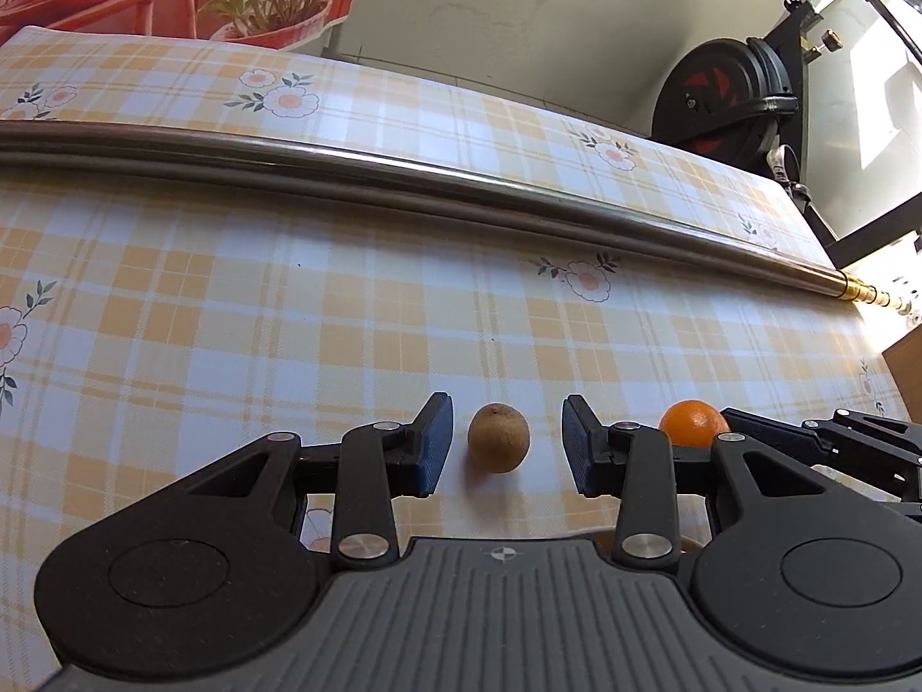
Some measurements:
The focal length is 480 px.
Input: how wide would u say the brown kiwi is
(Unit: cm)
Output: approximately 2.5 cm
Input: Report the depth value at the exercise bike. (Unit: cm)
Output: approximately 104.9 cm
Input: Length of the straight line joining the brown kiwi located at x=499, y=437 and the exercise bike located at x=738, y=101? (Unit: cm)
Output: approximately 118.3 cm
